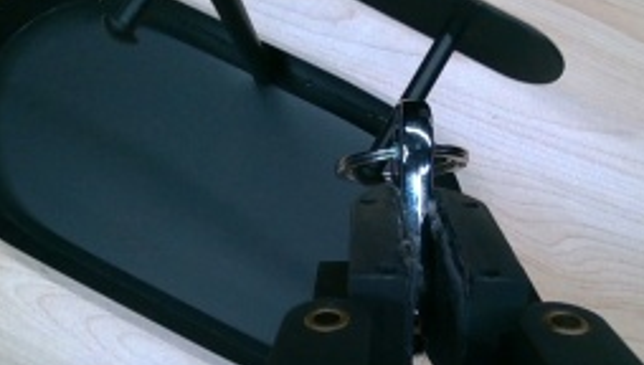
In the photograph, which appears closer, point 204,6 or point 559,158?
point 559,158

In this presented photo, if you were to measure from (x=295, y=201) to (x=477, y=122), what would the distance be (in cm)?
11.4

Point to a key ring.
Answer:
(404, 160)

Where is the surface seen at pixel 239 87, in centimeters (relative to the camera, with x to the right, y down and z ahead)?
(-4.6, -5.4, 32.5)

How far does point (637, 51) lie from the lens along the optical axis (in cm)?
31.3

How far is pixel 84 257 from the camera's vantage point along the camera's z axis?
317mm

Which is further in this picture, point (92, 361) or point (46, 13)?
point (46, 13)

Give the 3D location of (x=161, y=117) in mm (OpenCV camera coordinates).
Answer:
(-91, -36, 326)

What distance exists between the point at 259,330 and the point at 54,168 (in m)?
0.149

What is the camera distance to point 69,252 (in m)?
0.318

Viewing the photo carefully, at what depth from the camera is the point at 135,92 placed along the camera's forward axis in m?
0.330

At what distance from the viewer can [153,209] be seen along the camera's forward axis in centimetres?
31.9

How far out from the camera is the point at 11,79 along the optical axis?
1.101 feet

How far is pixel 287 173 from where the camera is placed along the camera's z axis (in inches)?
12.42

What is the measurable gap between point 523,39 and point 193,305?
0.246m

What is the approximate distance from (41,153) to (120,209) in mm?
56

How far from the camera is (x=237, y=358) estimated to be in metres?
0.295

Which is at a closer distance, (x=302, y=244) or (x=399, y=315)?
(x=399, y=315)
